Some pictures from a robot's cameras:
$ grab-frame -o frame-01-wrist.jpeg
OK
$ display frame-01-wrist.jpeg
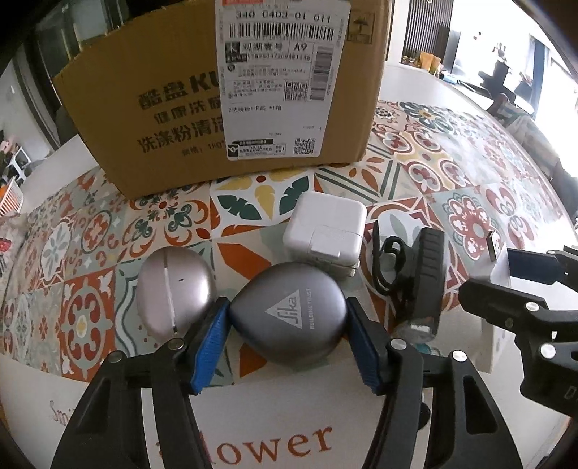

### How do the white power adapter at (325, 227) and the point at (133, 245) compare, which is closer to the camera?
The white power adapter at (325, 227).

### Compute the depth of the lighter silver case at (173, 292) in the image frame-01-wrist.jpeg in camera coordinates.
11.0 centimetres.

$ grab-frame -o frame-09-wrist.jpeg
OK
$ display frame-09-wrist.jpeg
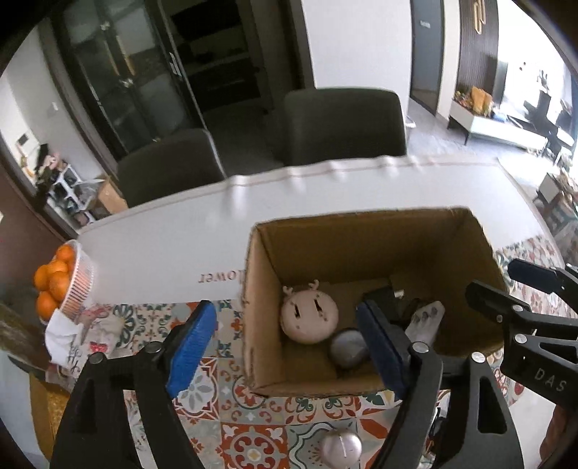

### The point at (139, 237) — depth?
46.7 centimetres.

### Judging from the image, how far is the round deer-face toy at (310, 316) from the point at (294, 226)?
11.7 centimetres.

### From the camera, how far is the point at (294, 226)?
20.7 centimetres.

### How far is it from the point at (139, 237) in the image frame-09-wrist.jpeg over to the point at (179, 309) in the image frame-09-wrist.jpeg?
25.6 centimetres.

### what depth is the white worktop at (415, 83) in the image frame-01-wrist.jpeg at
35.0 centimetres.

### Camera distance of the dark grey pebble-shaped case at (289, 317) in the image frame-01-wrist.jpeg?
9.9 centimetres.

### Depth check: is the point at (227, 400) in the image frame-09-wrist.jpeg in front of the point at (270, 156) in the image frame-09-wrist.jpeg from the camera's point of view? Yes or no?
Yes.

